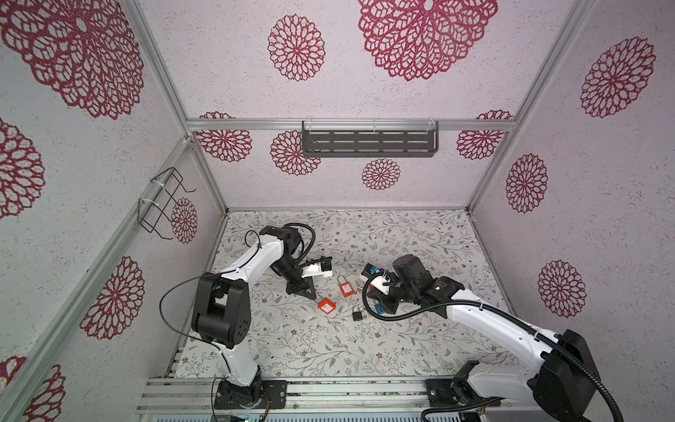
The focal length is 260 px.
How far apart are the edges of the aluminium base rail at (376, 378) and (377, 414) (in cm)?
9.0
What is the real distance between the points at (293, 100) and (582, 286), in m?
1.038
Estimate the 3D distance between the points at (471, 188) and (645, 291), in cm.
71.0
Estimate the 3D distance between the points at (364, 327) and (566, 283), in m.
0.624
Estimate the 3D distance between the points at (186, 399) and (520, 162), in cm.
135.6
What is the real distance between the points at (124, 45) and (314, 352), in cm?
101.0
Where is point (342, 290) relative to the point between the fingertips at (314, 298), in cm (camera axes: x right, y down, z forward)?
9.0, 0.5, 13.6
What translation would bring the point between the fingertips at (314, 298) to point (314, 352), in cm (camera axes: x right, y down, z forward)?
0.0, 17.5, 1.3
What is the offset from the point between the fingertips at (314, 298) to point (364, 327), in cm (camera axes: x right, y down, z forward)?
16.4, 11.6, 6.6
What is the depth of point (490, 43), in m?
0.771
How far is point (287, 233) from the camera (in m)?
0.670
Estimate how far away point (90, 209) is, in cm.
59.2
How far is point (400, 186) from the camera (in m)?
1.195
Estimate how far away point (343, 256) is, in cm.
106.4
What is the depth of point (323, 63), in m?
0.804
